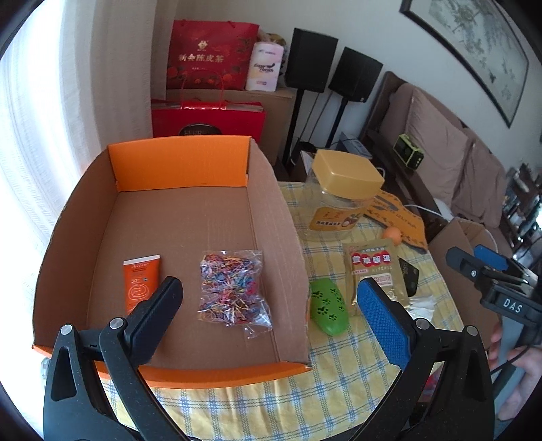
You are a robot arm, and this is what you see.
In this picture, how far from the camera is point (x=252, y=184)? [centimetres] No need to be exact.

About 32 centimetres.

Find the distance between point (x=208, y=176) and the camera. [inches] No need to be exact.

About 13 inches.

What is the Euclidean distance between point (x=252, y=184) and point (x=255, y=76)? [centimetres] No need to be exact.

About 42 centimetres.

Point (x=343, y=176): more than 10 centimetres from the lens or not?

Yes.

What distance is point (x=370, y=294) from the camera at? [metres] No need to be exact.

About 0.09 metres.

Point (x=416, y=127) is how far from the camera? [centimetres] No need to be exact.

About 71 centimetres.

